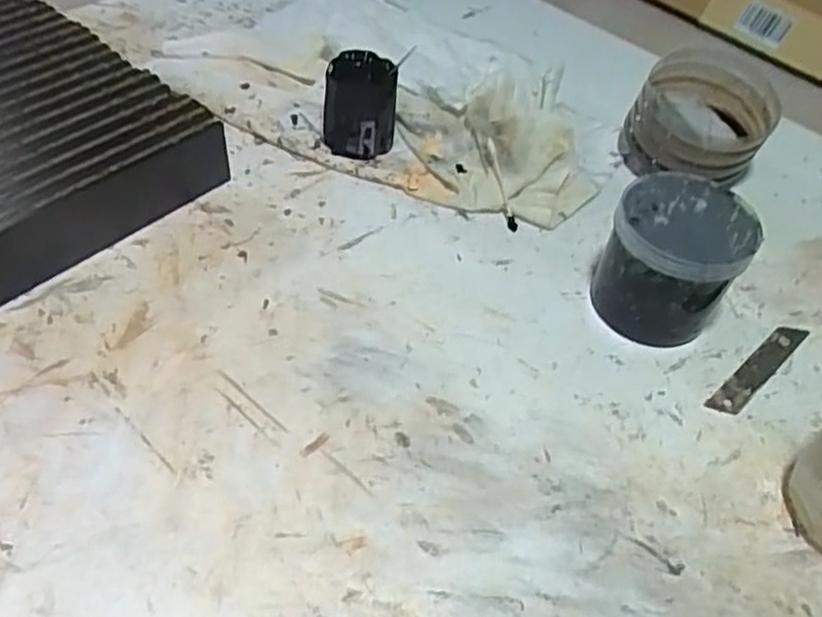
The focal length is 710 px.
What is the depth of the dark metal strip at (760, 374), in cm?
45.3
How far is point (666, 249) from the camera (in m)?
0.411
